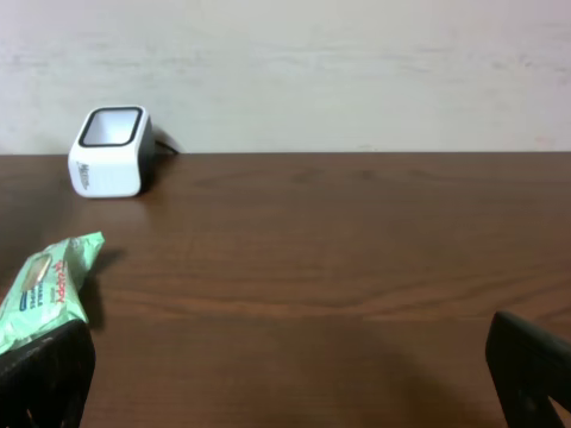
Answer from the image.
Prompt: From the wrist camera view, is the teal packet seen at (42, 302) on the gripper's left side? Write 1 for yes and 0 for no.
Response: 1

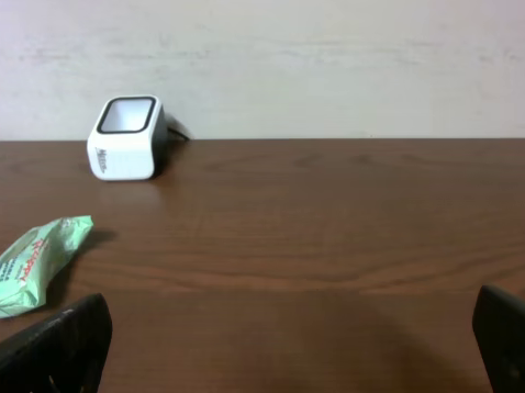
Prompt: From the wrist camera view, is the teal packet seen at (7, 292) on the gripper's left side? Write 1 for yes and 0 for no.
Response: 1

